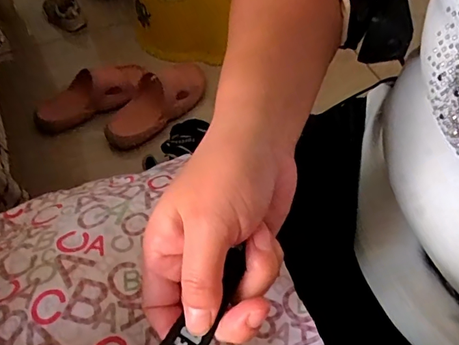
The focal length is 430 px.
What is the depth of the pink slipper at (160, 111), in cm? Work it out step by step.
Edges: (106, 137), (201, 68)
Real size parallel to the image plane ≈ 25.4 cm
Apparent size = √((201 − 106)² + (137 − 68)²) = 117 px
Distance from the camera = focal length × real size ÷ apparent size = 430 × 25.4 ÷ 117 = 93.4 cm
